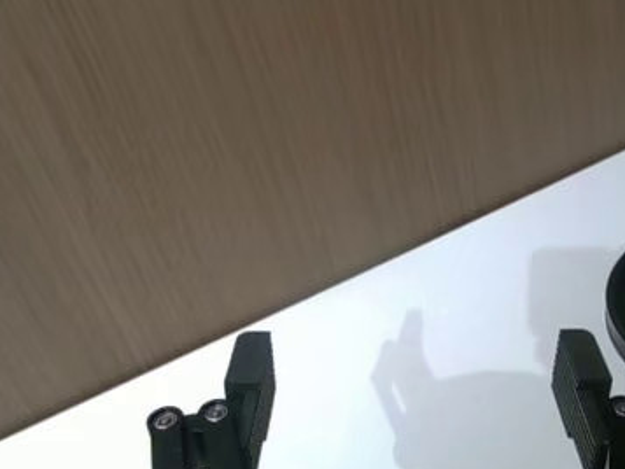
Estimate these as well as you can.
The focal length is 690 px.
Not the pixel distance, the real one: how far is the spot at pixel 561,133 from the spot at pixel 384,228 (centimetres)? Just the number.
14

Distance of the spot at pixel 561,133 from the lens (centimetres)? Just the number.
45

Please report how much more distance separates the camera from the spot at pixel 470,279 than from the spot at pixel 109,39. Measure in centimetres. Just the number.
6

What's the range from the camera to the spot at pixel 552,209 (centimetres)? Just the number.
43

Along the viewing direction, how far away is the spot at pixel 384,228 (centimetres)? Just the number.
43

